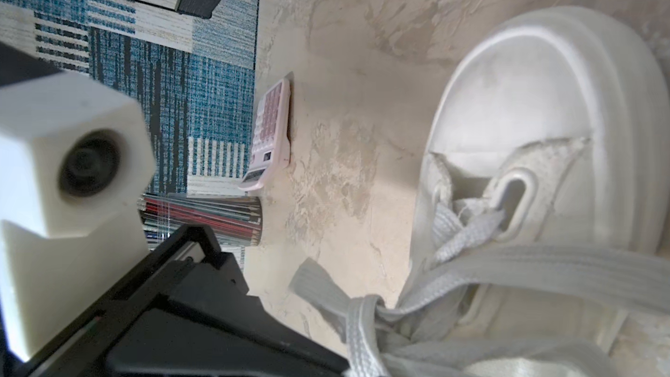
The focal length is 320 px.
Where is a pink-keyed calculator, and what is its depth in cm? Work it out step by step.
Location: (269, 159)
Opposite edges: (260, 187), (286, 78)
Size in the image = √((286 - 260)² + (187 - 78)²) = 112 px
Physical size ≈ 14.0 cm
Distance = focal length × physical size / size in the image = 320 × 14.0 / 112 = 40.0 cm
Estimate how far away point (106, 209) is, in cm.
9.4
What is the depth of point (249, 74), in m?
0.644
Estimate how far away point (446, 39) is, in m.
0.202
